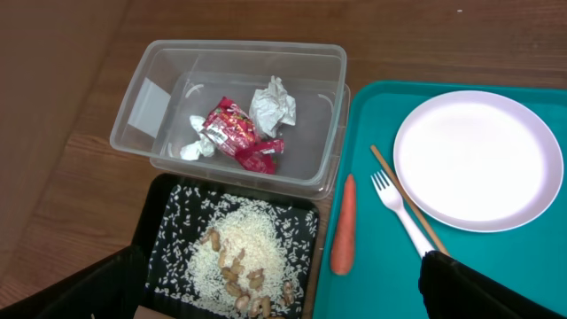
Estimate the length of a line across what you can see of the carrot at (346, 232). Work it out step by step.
Real size ≈ 12.3 cm
Edge pixels: (339, 274), (355, 181)
Apparent size = sqrt((355 - 339)^2 + (274 - 181)^2) = 94 px
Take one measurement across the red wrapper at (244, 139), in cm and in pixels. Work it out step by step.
Real size ≈ 12.3 cm
Edge pixels: (210, 112), (275, 164)
Apparent size = sqrt((275 - 210)^2 + (164 - 112)^2) = 83 px
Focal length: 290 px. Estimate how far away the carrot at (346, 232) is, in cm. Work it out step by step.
Depth = focal length * real size / apparent size = 290 * 12.3 / 94 = 37.9 cm
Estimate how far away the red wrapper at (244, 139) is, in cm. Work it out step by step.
Depth = focal length * real size / apparent size = 290 * 12.3 / 83 = 43.0 cm
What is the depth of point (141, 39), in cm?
60.8
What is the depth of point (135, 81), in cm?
42.4
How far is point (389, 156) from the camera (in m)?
0.404
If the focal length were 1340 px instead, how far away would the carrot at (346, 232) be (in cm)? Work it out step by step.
Depth = focal length * real size / apparent size = 1340 * 12.3 / 94 = 175.3 cm
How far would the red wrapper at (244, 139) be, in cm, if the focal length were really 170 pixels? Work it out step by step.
Depth = focal length * real size / apparent size = 170 * 12.3 / 83 = 25.2 cm
